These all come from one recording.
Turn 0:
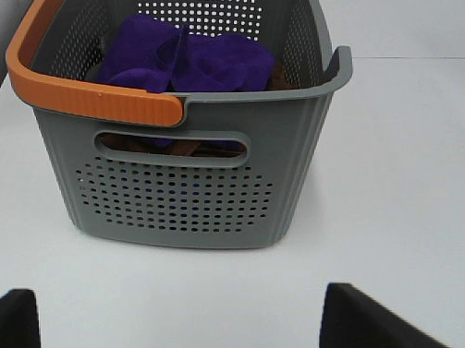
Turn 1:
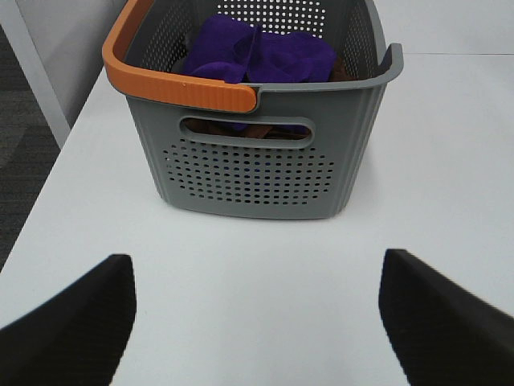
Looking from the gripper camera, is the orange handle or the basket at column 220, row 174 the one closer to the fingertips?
the orange handle
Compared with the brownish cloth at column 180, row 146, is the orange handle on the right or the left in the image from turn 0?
left
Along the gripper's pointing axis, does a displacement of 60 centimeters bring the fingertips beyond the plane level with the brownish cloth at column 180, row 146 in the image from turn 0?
yes
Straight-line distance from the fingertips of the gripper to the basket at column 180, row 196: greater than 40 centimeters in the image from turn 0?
no
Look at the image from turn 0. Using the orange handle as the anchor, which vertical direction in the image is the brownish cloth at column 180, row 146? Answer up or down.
down
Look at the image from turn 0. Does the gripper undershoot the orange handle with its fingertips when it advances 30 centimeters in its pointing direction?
no
